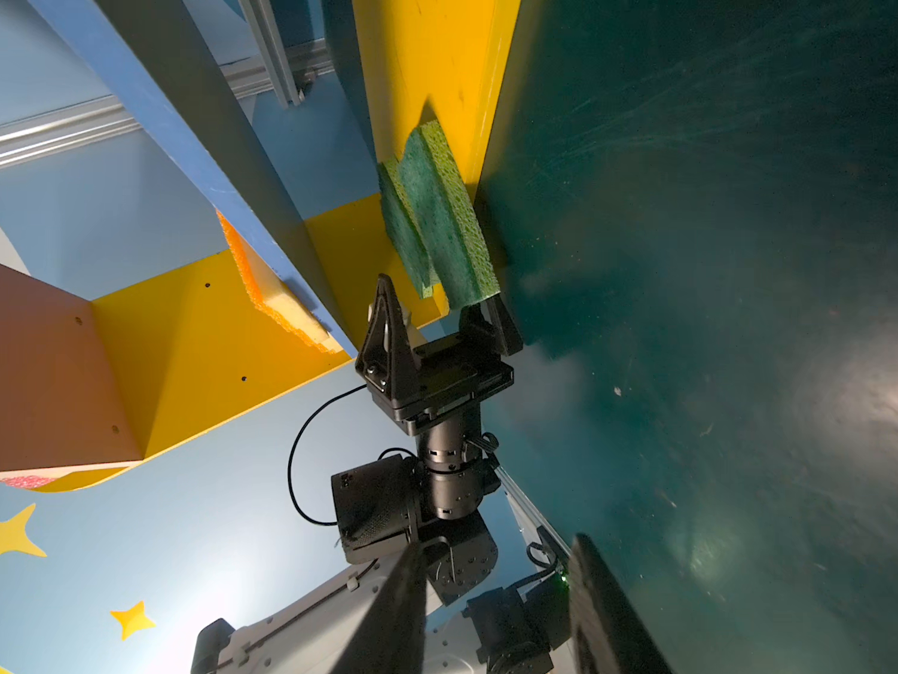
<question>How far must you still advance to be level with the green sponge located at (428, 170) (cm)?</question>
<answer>23.0 centimetres</answer>
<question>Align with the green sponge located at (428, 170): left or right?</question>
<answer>left</answer>
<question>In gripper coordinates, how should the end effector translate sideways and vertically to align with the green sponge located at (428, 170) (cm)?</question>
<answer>3.9 centimetres left, 5.3 centimetres up</answer>
